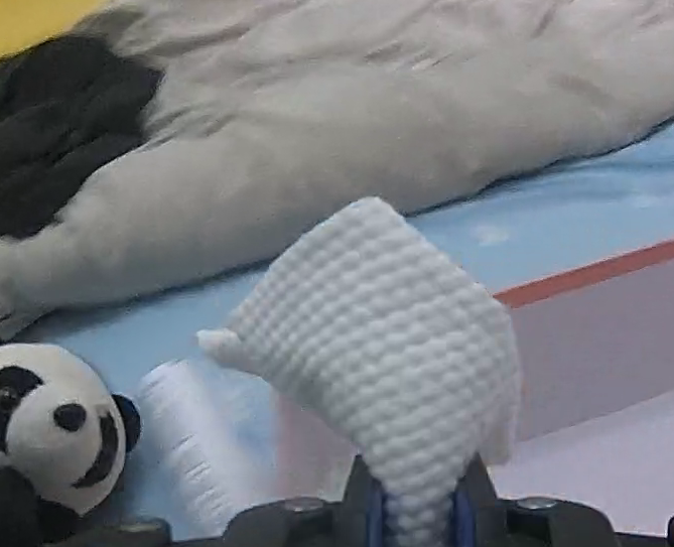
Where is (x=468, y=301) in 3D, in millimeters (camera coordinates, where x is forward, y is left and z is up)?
(128, -23, -5)

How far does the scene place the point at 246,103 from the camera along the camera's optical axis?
70.9cm

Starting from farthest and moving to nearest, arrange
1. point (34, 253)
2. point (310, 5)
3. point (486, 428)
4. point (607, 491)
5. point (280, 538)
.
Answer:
point (310, 5) → point (34, 253) → point (607, 491) → point (486, 428) → point (280, 538)

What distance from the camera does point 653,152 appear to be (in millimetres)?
645

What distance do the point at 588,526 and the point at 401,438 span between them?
4.0 centimetres

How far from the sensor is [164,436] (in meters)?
0.463

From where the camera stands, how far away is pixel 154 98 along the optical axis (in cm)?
86.4

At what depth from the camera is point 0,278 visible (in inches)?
24.17

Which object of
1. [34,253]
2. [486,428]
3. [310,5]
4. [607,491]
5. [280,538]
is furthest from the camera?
[310,5]

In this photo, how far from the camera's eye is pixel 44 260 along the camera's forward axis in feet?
2.024

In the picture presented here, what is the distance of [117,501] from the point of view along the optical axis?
1.576 feet

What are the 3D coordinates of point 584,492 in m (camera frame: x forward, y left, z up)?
(0.399, -0.140, -0.125)

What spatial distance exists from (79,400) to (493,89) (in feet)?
1.816

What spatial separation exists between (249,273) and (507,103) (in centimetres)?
27.4

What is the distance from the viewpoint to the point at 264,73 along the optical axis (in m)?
0.837

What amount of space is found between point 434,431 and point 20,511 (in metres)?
0.111

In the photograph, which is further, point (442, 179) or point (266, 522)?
point (442, 179)

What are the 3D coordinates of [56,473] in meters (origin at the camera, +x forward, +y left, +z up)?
(0.190, 0.078, -0.054)

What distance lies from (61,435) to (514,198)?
1.698 ft

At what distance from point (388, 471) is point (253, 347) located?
0.039 metres

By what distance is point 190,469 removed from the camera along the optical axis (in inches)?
16.88

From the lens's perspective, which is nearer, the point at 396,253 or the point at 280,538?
the point at 280,538

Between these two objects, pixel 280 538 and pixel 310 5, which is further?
pixel 310 5
